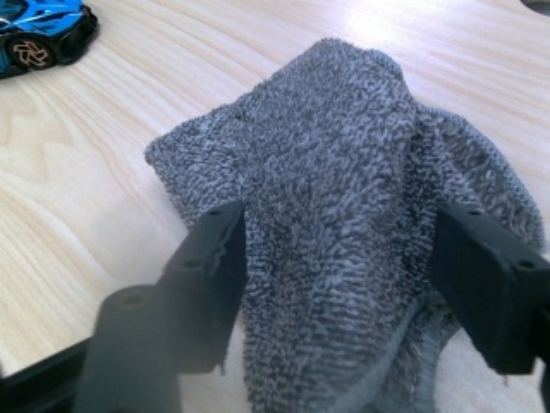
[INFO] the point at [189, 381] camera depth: 13 cm
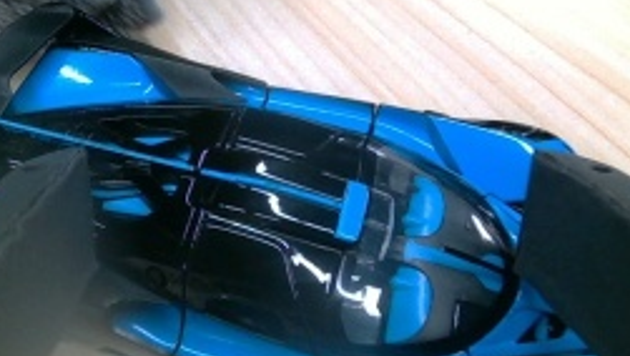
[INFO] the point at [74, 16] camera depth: 12 cm
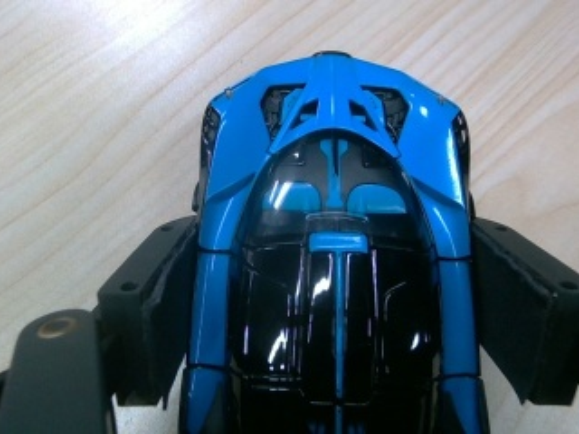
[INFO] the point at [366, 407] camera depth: 7 cm
